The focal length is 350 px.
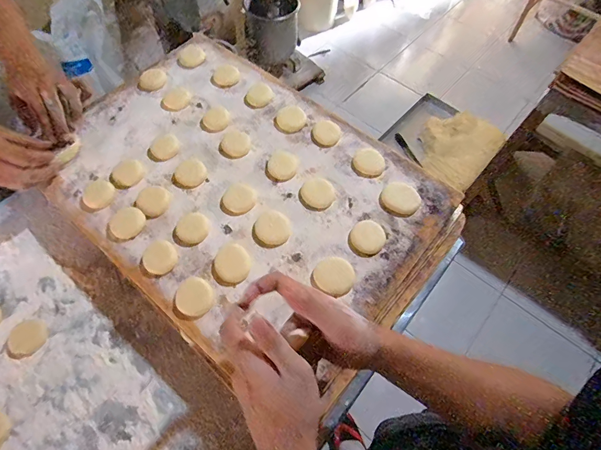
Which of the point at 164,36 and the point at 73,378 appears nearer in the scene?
the point at 73,378

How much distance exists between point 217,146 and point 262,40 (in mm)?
1459

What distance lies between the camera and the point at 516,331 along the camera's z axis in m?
0.937

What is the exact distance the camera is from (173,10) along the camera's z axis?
153.2 cm

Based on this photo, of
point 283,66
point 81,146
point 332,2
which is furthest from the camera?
point 332,2

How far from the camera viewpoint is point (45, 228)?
58.7 centimetres

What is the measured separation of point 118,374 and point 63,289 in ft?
0.562

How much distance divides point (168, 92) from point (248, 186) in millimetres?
261

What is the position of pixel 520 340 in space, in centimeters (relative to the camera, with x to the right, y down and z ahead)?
(58.0, 30.6, 93.5)

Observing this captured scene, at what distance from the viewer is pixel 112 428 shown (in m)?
0.459

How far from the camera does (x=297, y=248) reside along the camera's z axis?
0.509m

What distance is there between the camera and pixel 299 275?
0.486 m

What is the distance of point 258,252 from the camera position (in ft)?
1.660

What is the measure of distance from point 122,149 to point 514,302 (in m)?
0.973

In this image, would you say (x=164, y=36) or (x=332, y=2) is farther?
(x=332, y=2)

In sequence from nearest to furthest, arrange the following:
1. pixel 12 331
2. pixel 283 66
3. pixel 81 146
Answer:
pixel 12 331
pixel 81 146
pixel 283 66

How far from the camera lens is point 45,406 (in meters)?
0.464

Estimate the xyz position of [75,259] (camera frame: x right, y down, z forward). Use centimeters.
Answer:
(-36.2, 5.5, 56.9)

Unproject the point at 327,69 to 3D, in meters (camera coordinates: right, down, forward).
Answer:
(0.177, -1.023, 2.327)

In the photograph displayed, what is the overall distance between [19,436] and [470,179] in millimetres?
2122

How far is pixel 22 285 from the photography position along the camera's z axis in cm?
54.8

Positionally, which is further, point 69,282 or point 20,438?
point 69,282

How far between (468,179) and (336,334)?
196.3 cm
